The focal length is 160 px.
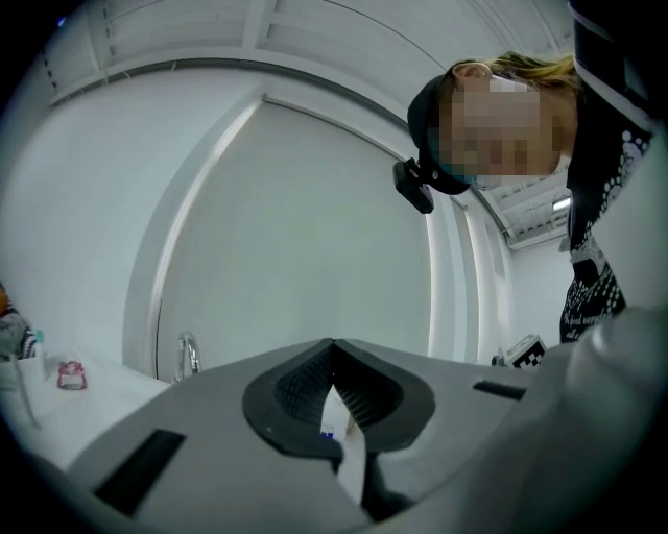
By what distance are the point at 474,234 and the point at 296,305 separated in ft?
7.335

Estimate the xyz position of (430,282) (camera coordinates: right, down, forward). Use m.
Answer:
(0.721, 0.122, 1.073)

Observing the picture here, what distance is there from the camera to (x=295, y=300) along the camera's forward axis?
671 millimetres

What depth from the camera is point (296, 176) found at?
787 millimetres

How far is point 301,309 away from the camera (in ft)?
2.208

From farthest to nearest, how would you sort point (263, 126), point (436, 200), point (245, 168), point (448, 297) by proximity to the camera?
1. point (436, 200)
2. point (448, 297)
3. point (263, 126)
4. point (245, 168)

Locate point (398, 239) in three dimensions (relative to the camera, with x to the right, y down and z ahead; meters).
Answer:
(0.426, -0.178, 1.004)

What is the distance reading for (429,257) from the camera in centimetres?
112.3

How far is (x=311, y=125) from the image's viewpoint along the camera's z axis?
0.914m

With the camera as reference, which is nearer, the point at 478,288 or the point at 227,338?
the point at 227,338

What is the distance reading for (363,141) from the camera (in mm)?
1100

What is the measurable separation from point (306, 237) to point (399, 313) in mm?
695

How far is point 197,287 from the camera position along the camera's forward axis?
1.690 ft

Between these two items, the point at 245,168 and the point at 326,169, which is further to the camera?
the point at 326,169

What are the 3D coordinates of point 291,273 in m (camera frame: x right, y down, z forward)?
(-0.191, 0.035, 0.685)

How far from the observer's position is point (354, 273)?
0.815m

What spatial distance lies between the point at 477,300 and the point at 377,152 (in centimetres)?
186.0

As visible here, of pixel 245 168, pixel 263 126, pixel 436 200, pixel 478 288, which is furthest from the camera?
pixel 478 288

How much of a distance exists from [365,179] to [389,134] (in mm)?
620

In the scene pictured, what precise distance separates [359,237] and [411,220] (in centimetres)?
54.2

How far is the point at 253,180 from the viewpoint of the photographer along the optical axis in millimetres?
683

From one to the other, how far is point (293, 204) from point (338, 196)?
27.7 cm

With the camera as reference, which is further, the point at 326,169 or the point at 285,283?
the point at 326,169
